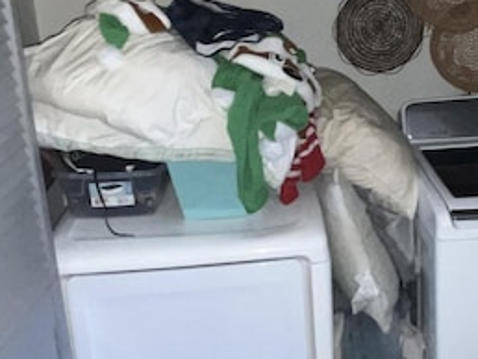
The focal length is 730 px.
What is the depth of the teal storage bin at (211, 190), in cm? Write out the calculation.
Edge pixels: (167, 164), (245, 215)
True size ≈ 23.0 cm
Size in pixels = √((245 - 167)² + (215 - 164)²) = 93 px
Depth = focal length · true size / size in pixels = 730 · 23.0 / 93 = 180.5 cm
